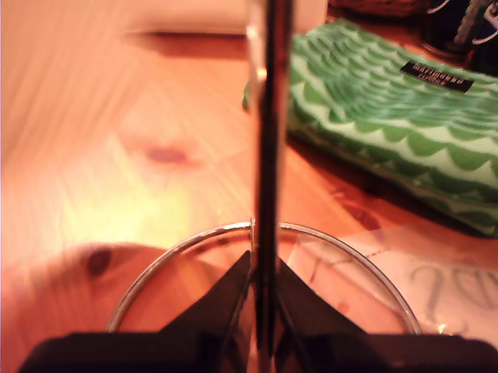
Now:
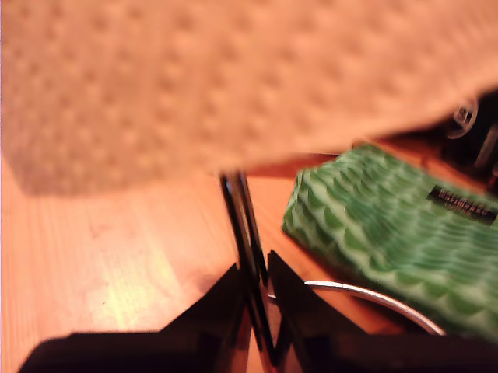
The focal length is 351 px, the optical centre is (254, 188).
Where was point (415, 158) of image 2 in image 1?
[392, 42]
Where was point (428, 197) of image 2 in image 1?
[401, 70]
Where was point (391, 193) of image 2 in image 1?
[362, 66]
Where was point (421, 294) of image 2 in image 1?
[380, 138]
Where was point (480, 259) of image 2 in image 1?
[448, 111]
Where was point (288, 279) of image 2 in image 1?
on the gripper
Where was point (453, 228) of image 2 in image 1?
[425, 95]
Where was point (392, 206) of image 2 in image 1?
[362, 76]
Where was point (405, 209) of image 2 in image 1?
[375, 79]
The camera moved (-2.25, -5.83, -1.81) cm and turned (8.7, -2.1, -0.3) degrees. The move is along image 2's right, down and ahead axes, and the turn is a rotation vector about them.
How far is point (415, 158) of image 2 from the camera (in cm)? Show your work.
Same point in image 1: (392, 42)
Lens distortion: small
Without the rotation = (392, 42) rotated by (-8.7, 2.1, 0.3) degrees = (400, 100)
Disparity in y = 100 − 158 = -58 px
Pixels from centre = 100 − 188 = -88 px
Depth = (focal length × move down − pixels from centre × move ahead) ÷ disparity = (351 × (-5.83) − (-88) × (-1.81)) ÷ (-58) = (-2046.33 − 159.28) ÷ (-58) = -2205.61 ÷ (-58) = 38.0 cm
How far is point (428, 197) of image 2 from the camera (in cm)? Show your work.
Same point in image 1: (401, 70)
Lens distortion: small
Without the rotation = (401, 70) rotated by (-8.7, 2.1, 0.3) degrees = (411, 126)
Disparity in y = 126 − 197 = -71 px
Pixels from centre = 126 − 188 = -62 px
Depth = (focal length × move down − pixels from centre × move ahead) ÷ disparity = (351 × (-5.83) − (-62) × (-1.81)) ÷ (-71) = (-2046.33 − 112.22) ÷ (-71) = -2158.55 ÷ (-71) = 30.4 cm
